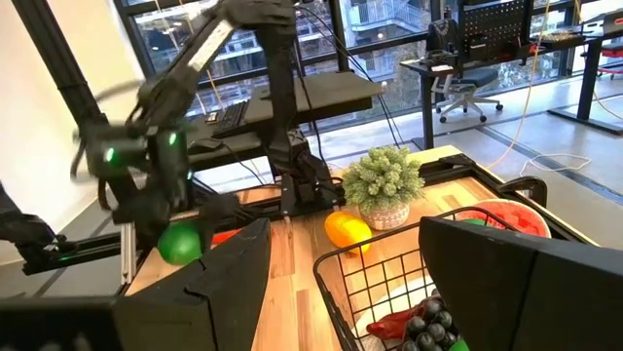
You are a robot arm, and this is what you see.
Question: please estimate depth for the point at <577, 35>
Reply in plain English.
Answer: The camera is 2.27m from the point at <577, 35>.

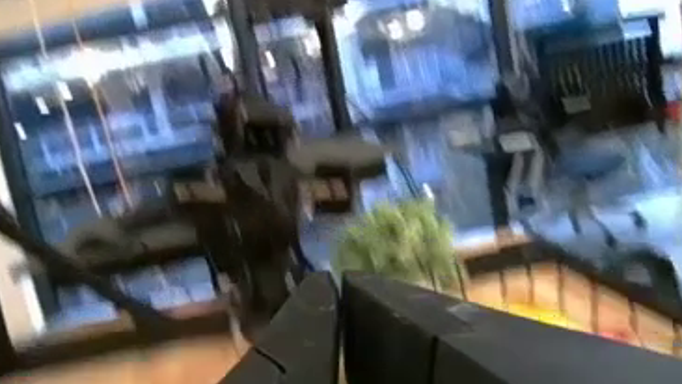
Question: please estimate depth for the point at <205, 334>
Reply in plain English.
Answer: The camera is 0.76m from the point at <205, 334>.

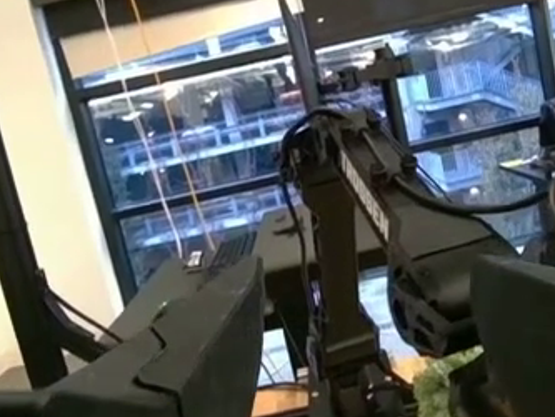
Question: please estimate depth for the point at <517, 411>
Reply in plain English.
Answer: The camera is 0.09m from the point at <517, 411>.

